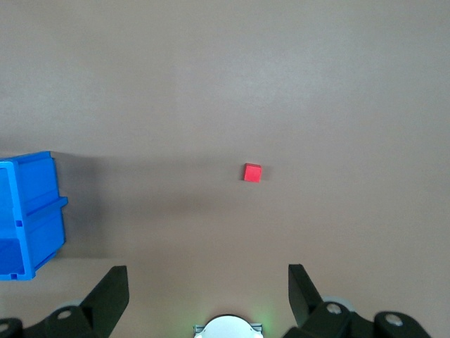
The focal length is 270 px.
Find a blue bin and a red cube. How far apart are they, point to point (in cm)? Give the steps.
Blue bin: pixel (31, 228), depth ≈ 55.8 cm
Red cube: pixel (254, 170), depth ≈ 62.0 cm
Gap across the image ≈ 48.1 cm
Depth gap = 62.0 - 55.8 = 6.2 cm
Total distance = √(gap across the image² + depth gap²) = √(48.1² + 6.2²) = 48.5 cm
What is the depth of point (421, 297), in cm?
71.8
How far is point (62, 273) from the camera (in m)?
0.717
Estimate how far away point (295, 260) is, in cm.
70.0
